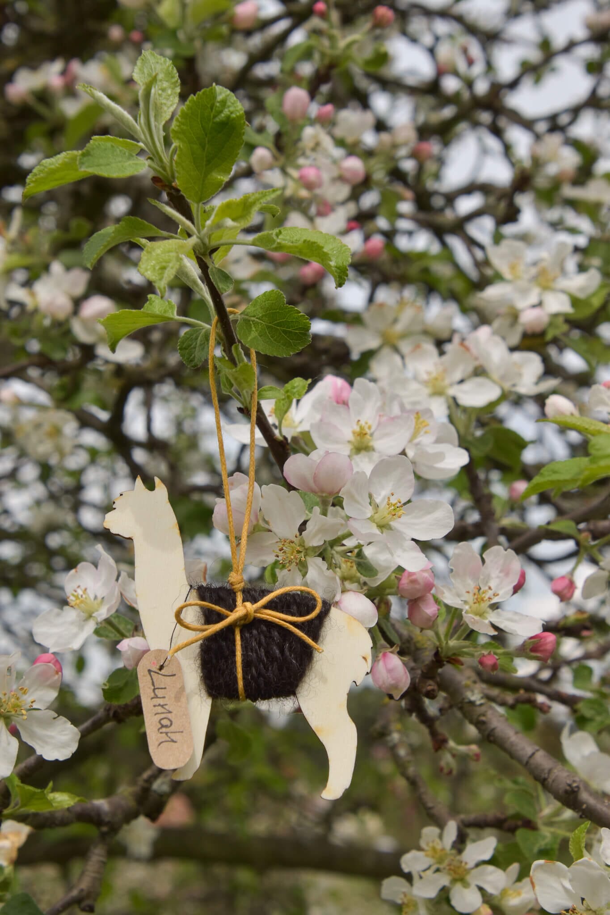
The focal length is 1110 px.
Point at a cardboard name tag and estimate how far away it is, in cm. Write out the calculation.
Pixel: (165, 709)
Edge pixels: (155, 649), (174, 768)
Span in pixels = √((174 - 155)² + (768 - 649)²) = 121 px
Actual span ≈ 4.1 cm
Distance = focal length · actual span / span in pixels = 1110 · 4.1 / 121 = 37.6 cm
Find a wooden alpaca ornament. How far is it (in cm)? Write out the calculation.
Pixel: (175, 589)
Edge pixels: (107, 518), (354, 743)
Span in pixels = √((354 - 107)² + (743 - 518)²) = 334 px
Actual span ≈ 11.7 cm
Distance = focal length · actual span / span in pixels = 1110 · 11.7 / 334 = 38.9 cm
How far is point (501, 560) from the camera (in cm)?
43.3
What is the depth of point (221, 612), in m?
0.39
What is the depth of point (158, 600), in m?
0.40
